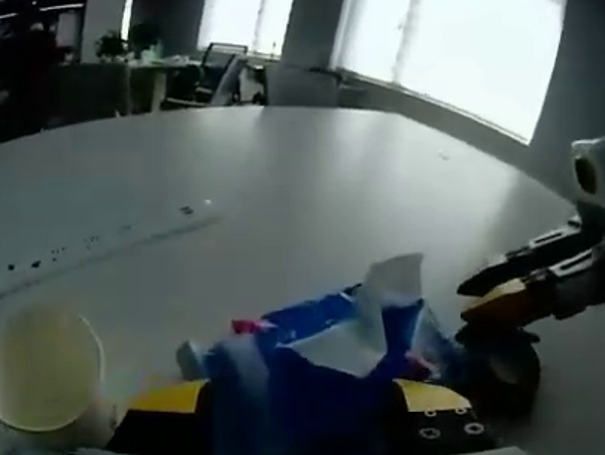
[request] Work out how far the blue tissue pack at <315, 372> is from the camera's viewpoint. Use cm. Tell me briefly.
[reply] 15.4cm, roughly.
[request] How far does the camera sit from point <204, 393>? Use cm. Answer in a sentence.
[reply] That's 9.0cm.
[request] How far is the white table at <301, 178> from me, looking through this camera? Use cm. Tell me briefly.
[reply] Approximately 49.7cm.
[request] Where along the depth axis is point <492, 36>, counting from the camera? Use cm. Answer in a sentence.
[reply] I'd say 158.9cm.
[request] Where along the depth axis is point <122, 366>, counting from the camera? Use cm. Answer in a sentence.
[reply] Its depth is about 19.5cm.
